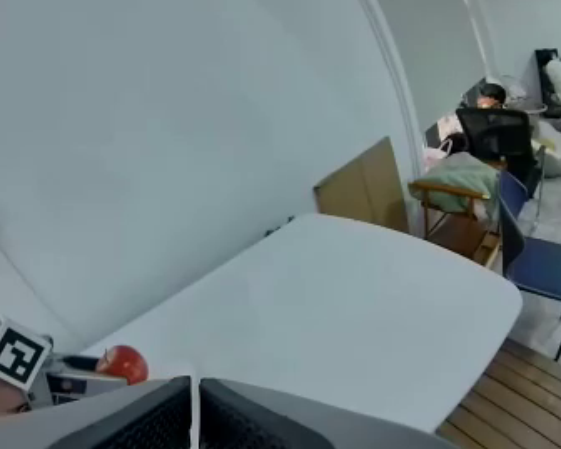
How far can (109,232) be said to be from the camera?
2.043 ft

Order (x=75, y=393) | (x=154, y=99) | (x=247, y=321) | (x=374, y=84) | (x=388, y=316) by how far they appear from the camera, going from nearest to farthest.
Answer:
(x=75, y=393), (x=388, y=316), (x=247, y=321), (x=154, y=99), (x=374, y=84)

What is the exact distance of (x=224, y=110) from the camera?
805mm

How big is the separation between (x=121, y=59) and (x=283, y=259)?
734 mm

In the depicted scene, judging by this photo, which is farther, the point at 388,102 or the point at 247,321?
the point at 388,102

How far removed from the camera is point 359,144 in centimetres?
124.9

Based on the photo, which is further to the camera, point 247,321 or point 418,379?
point 247,321

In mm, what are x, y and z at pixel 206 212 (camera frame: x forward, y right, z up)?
(811, -240, 41)

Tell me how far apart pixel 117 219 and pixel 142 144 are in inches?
9.37

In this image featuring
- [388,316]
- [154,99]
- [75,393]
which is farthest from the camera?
[154,99]

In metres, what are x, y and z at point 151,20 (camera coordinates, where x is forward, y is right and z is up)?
(0.610, -0.344, 0.649)

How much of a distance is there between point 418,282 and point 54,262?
2.899 feet

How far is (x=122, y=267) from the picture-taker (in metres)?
0.66

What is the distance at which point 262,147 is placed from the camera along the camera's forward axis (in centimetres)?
91.6

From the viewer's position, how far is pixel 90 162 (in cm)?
56.7

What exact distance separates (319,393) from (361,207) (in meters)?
1.07

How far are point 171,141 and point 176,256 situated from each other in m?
0.37

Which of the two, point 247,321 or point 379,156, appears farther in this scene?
point 379,156

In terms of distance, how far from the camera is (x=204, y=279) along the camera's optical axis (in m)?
0.69

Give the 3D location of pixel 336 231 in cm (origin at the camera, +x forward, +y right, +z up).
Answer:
(68.1, 14.5, -1.6)

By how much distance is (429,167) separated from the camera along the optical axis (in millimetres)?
1743

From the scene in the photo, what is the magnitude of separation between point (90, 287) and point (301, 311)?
0.62 m

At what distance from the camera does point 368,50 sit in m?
1.25
